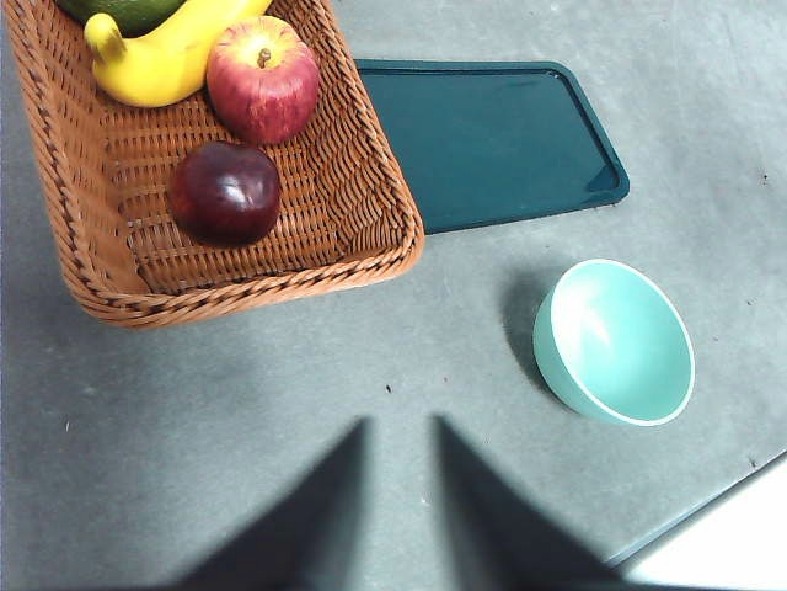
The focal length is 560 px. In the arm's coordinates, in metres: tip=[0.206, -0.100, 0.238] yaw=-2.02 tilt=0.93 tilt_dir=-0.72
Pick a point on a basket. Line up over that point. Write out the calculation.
Basket: pixel (370, 161)
Spot straight below the gripper: (270, 543)
Offset right in the picture: about 0.030 m
Offset up in the picture: about 0.223 m
Picture right, in the arm's axes = (cos(yaw), sin(yaw)) = (cos(-2.02), sin(-2.02)) = (-0.434, -0.901)
Picture up, in the arm's axes = (-sin(yaw), cos(yaw)) = (0.901, -0.434)
Move = offset right * picture right + offset up * picture up = 0.030 * (-0.434, -0.901) + 0.223 * (0.901, -0.434) = (0.188, -0.124) m
Target = tip + move = (0.206, -0.100) + (0.188, -0.124) = (0.394, -0.224) m
Distance to move = sqrt(0.188^2 + (-0.124)^2) = 0.225 m
Already lined up (within 0.02 m)? 0.225 >= 0.02, so no
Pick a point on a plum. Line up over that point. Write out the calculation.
Plum: pixel (224, 192)
Spot straight below the gripper: (270, 543)
Offset right in the picture: about -0.054 m
Offset up in the picture: about 0.165 m
Picture right, in the arm's axes = (cos(yaw), sin(yaw)) = (cos(-2.02), sin(-2.02)) = (-0.434, -0.901)
Picture up, in the arm's axes = (-sin(yaw), cos(yaw)) = (0.901, -0.434)
Move = offset right * picture right + offset up * picture up = -0.054 * (-0.434, -0.901) + 0.165 * (0.901, -0.434) = (0.172, -0.023) m
Target = tip + move = (0.206, -0.100) + (0.172, -0.023) = (0.378, -0.123) m
Distance to move = sqrt(0.172^2 + (-0.023)^2) = 0.174 m
Already lined up (within 0.02 m)? 0.174 >= 0.02, so no
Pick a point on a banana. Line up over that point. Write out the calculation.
Banana: pixel (166, 56)
Spot straight below the gripper: (270, 543)
Offset right in the picture: about -0.100 m
Offset up in the picture: about 0.254 m
Picture right, in the arm's axes = (cos(yaw), sin(yaw)) = (cos(-2.02), sin(-2.02)) = (-0.434, -0.901)
Picture up, in the arm's axes = (-sin(yaw), cos(yaw)) = (0.901, -0.434)
Move = offset right * picture right + offset up * picture up = -0.100 * (-0.434, -0.901) + 0.254 * (0.901, -0.434) = (0.272, -0.020) m
Target = tip + move = (0.206, -0.100) + (0.272, -0.020) = (0.478, -0.120) m
Distance to move = sqrt(0.272^2 + (-0.020)^2) = 0.273 m
Already lined up (within 0.02 m)? 0.273 >= 0.02, so no
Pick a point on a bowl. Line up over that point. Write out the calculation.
Bowl: pixel (615, 341)
Spot straight below the gripper: (270, 543)
Offset right in the picture: about 0.259 m
Offset up in the picture: about 0.160 m
Picture right, in the arm's axes = (cos(yaw), sin(yaw)) = (cos(-2.02), sin(-2.02)) = (-0.434, -0.901)
Picture up, in the arm's axes = (-sin(yaw), cos(yaw)) = (0.901, -0.434)
Move = offset right * picture right + offset up * picture up = 0.259 * (-0.434, -0.901) + 0.160 * (0.901, -0.434) = (0.032, -0.303) m
Target = tip + move = (0.206, -0.100) + (0.032, -0.303) = (0.238, -0.403) m
Distance to move = sqrt(0.032^2 + (-0.303)^2) = 0.305 m
Already lined up (within 0.02 m)? 0.305 >= 0.02, so no
